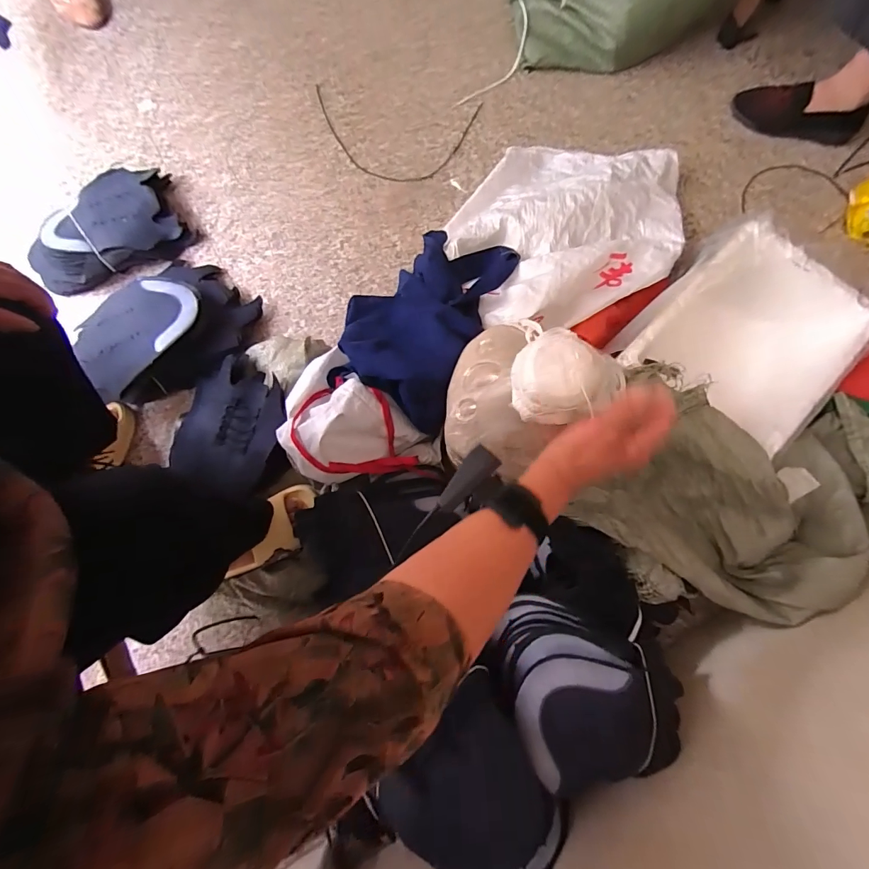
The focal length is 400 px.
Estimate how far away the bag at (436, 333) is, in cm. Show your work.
Edge pixels: (510, 248), (424, 435)
Actual span ≈ 34.2 cm
Span in pixels = sqrt((510 - 424)^2 + (435 - 248)^2) = 206 px
Depth = focal length * actual span / span in pixels = 400 * 34.2 / 206 = 66.4 cm
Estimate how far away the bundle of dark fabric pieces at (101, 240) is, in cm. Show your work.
Edge pixels: (28, 260), (171, 205)
Actual span ≈ 31.7 cm
Span in pixels = sqrt((171 - 28)^2 + (260 - 205)^2) = 153 px
Depth = focal length * actual span / span in pixels = 400 * 31.7 / 153 = 82.9 cm
